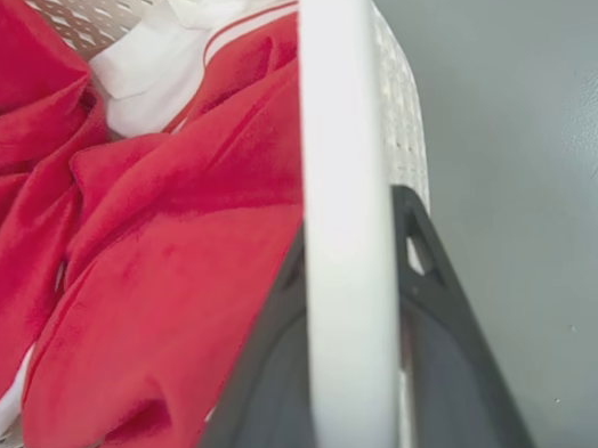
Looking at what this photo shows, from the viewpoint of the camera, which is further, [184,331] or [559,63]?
[559,63]

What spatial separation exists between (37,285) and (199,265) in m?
0.081

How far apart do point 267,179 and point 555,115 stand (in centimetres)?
25.5

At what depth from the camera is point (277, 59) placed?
17.7 centimetres

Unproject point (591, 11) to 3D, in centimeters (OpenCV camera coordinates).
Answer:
(19.0, -13.7, 33.3)

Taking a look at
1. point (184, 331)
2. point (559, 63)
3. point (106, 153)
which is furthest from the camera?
point (559, 63)

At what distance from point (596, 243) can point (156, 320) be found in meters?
0.299

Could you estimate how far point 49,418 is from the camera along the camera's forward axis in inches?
8.07

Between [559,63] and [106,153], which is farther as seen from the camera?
[559,63]

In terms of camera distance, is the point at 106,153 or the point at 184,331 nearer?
the point at 184,331

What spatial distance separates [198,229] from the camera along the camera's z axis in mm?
180

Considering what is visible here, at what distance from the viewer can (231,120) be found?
0.578 feet

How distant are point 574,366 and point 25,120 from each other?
347 millimetres

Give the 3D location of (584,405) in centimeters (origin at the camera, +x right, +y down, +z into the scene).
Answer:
(18.7, 11.9, 36.4)

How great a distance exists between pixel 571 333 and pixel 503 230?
0.079 m

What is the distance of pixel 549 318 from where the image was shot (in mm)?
370

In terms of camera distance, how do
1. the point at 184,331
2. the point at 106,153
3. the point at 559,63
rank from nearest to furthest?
the point at 184,331 → the point at 106,153 → the point at 559,63

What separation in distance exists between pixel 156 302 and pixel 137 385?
0.079 ft

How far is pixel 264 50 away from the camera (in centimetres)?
17.8

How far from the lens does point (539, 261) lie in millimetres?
371

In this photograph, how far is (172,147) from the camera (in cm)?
18.5

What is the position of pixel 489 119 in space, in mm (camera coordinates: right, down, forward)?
(129, -71, 364)

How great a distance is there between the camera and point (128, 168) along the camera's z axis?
8.14 inches
